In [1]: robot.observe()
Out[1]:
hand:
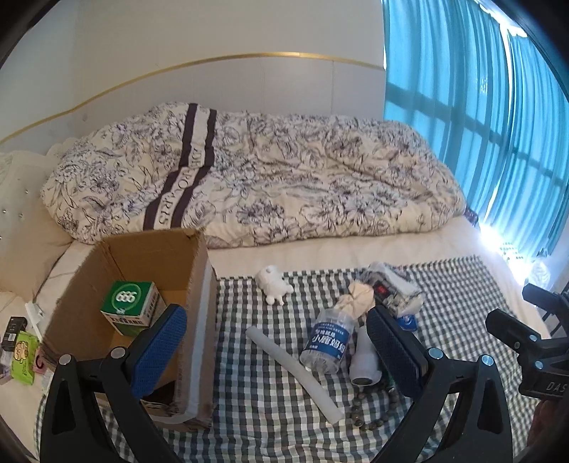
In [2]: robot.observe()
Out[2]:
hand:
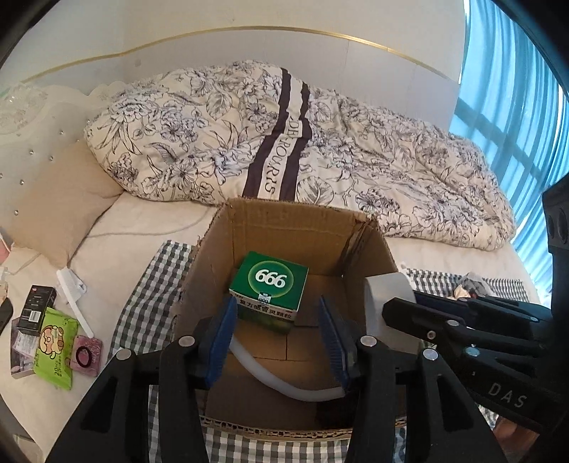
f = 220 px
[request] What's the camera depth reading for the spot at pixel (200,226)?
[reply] 47.5cm
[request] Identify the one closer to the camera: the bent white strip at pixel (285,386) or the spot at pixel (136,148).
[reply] The bent white strip at pixel (285,386)
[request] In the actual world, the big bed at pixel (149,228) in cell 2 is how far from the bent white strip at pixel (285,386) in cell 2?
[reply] 43.9cm
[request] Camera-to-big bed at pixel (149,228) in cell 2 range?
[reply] 45.8cm
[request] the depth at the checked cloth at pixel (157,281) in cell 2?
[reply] 34.5cm
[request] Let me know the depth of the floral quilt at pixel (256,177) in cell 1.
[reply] 69.4cm
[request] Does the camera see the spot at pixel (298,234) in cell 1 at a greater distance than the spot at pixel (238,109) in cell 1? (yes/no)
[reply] No
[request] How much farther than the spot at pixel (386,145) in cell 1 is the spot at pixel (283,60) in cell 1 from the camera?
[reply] 19.7cm
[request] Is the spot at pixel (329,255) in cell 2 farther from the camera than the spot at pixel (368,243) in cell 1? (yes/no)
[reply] No
